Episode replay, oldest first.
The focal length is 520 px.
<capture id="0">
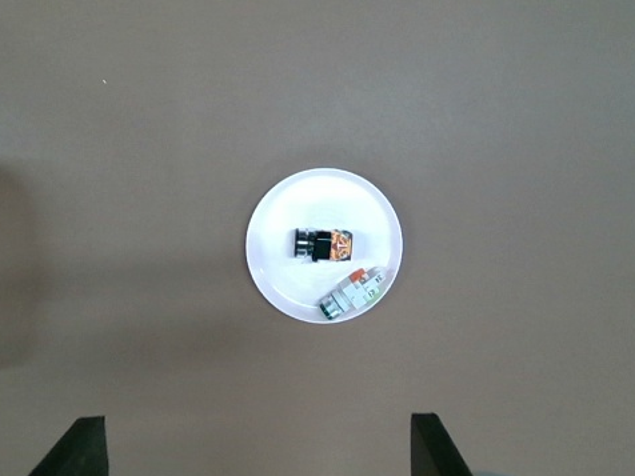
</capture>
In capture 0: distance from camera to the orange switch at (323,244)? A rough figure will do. 60cm
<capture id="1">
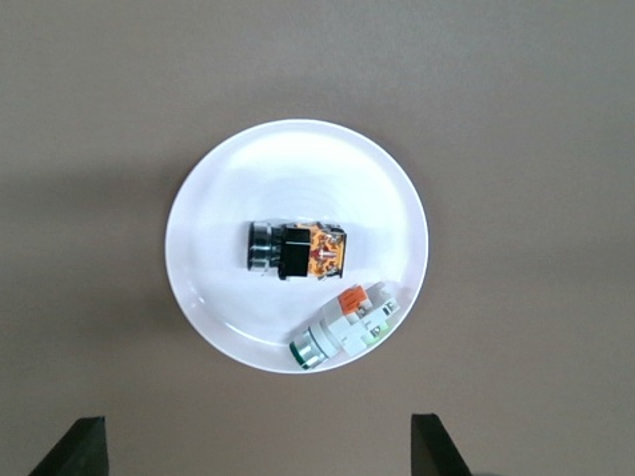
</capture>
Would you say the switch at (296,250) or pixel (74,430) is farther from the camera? the switch at (296,250)
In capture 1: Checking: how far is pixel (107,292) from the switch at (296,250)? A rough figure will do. 15cm
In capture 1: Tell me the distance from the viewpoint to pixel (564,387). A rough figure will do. 43cm
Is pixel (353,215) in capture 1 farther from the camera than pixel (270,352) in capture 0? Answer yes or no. no
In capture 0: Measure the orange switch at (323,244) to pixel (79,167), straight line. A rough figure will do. 30cm
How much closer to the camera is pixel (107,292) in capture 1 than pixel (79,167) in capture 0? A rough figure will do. 22cm
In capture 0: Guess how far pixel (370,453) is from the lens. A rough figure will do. 66cm
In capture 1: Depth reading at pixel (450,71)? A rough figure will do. 36cm
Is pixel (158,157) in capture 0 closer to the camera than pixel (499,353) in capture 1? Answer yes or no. no
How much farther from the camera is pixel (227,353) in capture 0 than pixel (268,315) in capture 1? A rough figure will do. 25cm
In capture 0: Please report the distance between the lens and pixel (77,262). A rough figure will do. 61cm
